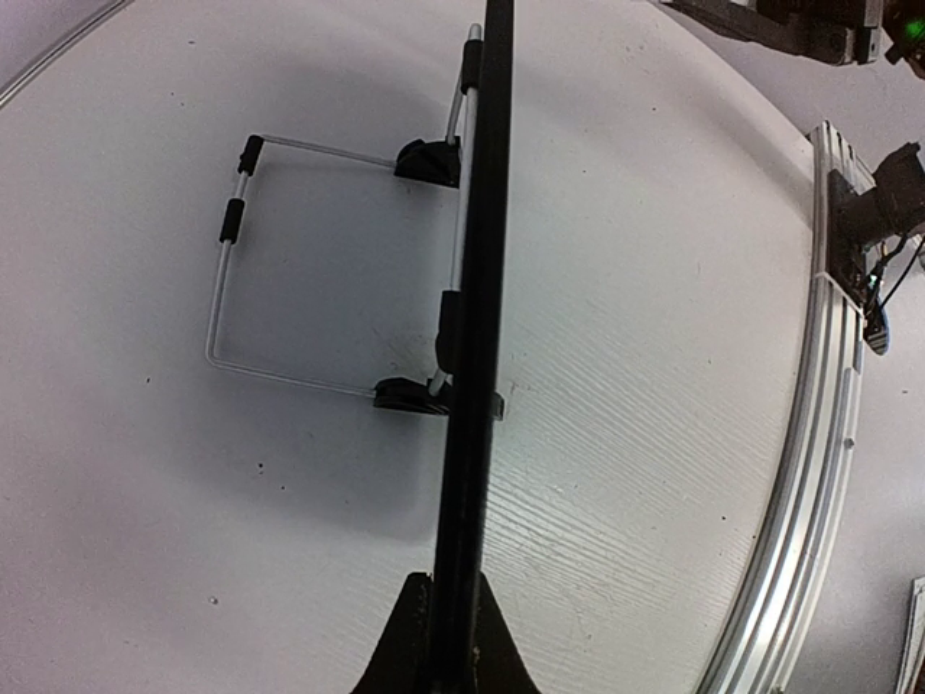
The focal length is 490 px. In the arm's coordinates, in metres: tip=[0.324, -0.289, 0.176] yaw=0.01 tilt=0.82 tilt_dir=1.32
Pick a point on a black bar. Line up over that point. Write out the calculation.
Black bar: at (467, 461)
Spot straight below the gripper: (366, 535)
Gap right in the image ~ -0.009 m (measured parallel to the ground, though from here the point appears right of the landing spot)
Gap up in the image ~ 0.023 m
Image right, in the arm's axes = (cos(yaw), sin(yaw)) = (cos(0.01), sin(0.01)) = (1.000, 0.010)
Image up, in the arm's axes = (-sin(yaw), cos(yaw)) = (-0.010, 1.000)
Move = gap right * image right + gap up * image up = -0.009 * (1.000, 0.010) + 0.023 * (-0.010, 1.000) = (-0.009, 0.023) m
New position = tip + move = (0.324, -0.289) + (-0.009, 0.023) = (0.315, -0.266) m
Length of the move = sqrt((-0.009)**2 + 0.023**2) = 0.025 m
Lined up before the move (within 0.02 m)? 0.025 >= 0.02, so no
